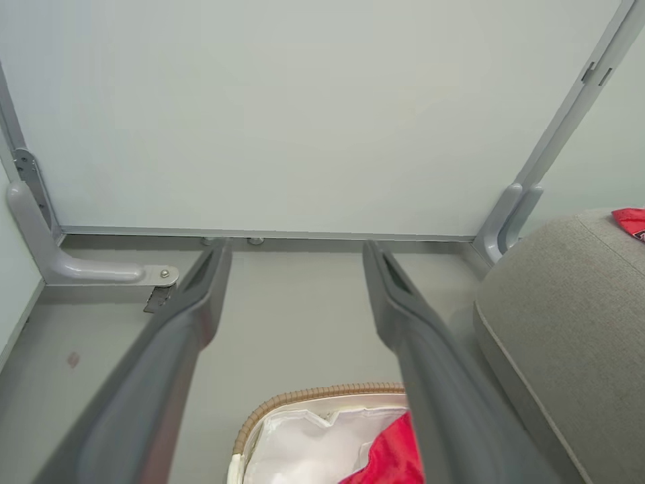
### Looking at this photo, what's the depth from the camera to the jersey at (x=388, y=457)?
38.5 centimetres

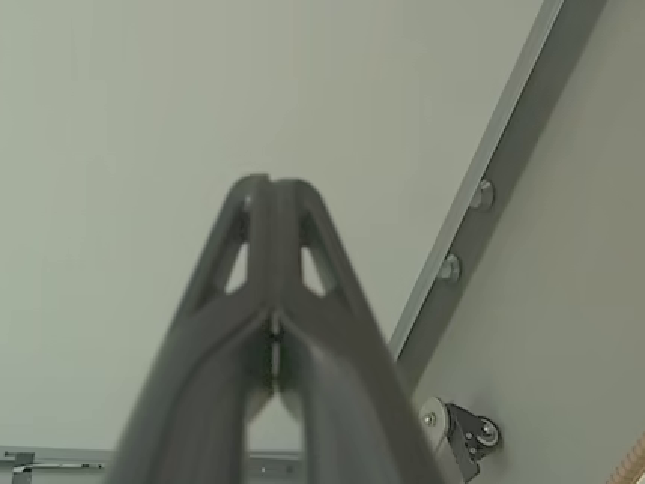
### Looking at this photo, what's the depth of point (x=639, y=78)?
69.0 centimetres

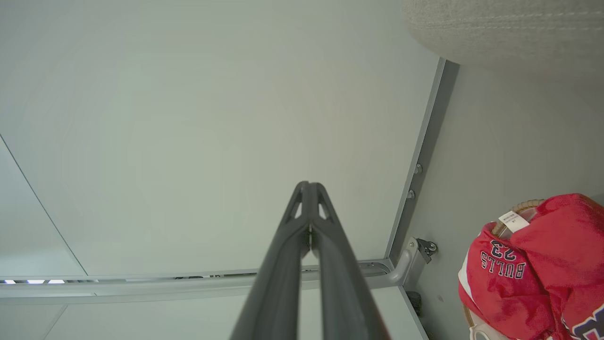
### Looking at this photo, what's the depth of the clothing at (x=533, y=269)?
33.2 centimetres

